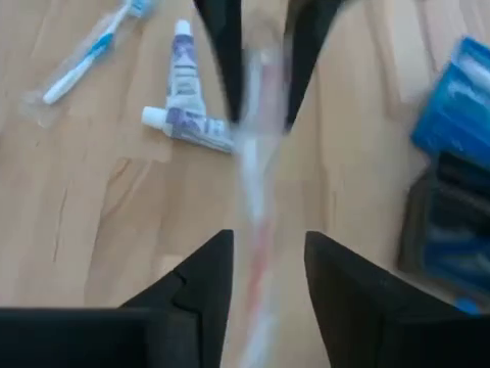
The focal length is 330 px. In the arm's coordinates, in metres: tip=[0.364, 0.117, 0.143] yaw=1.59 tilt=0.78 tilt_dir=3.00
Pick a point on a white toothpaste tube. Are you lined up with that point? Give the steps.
White toothpaste tube: at (204, 131)
Going straight down, the gripper lands at: (226, 290)
Offset right in the image ≈ -0.024 m
Offset up in the image ≈ 0.126 m
Image right, in the arm's axes = (cos(yaw), sin(yaw)) = (cos(1.59), sin(1.59)) = (-0.019, 1.000)
Image up, in the arm's axes = (-sin(yaw), cos(yaw)) = (-1.000, -0.019)
Move = offset right * image right + offset up * image up = -0.024 * (-0.019, 1.000) + 0.126 * (-1.000, -0.019) = (-0.126, -0.026) m
Goal = tip + move = (0.364, 0.117) + (-0.126, -0.026) = (0.238, 0.091) m
Length of the move = sqrt((-0.126)^2 + (-0.026)^2) = 0.129 m
Lined up (within 0.02 m)? 0.129 >= 0.02, so no
